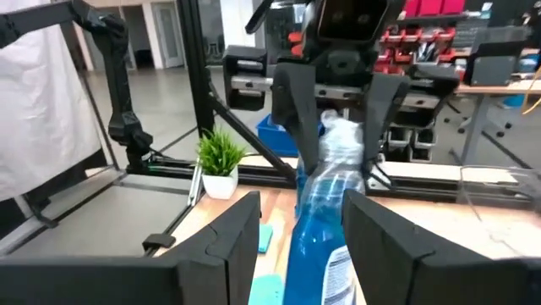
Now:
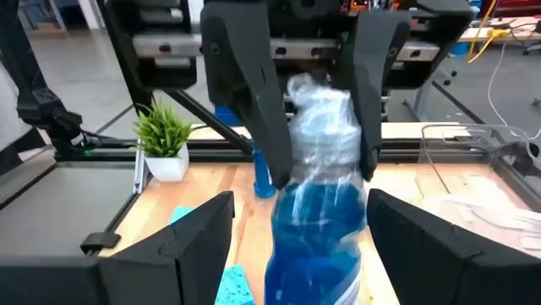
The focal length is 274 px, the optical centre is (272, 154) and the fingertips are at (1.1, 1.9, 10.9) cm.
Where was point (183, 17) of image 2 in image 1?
[262, 67]
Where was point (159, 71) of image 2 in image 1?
[240, 97]
